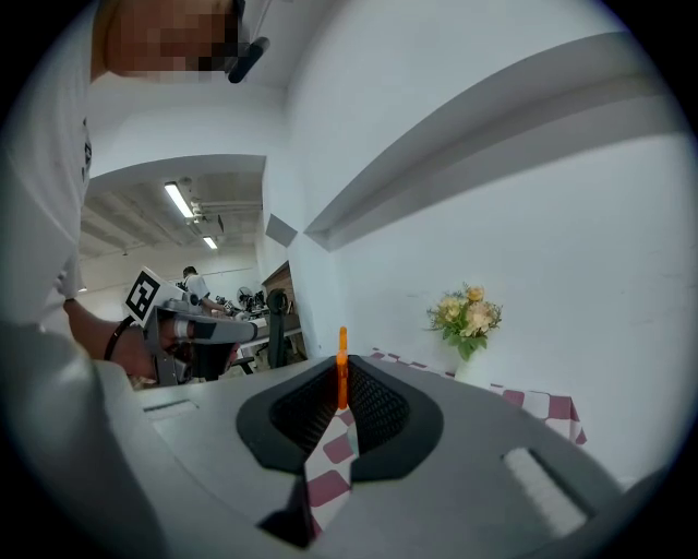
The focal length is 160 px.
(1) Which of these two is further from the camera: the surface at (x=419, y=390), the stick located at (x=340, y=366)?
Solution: stick located at (x=340, y=366)
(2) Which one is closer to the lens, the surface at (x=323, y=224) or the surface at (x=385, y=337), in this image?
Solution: surface at (x=385, y=337)
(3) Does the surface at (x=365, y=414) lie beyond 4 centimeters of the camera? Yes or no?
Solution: yes
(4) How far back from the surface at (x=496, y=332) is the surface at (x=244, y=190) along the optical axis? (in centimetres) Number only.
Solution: 246.0
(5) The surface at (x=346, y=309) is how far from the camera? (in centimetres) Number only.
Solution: 101.3
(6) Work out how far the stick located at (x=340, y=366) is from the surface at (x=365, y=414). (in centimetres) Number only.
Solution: 3.4
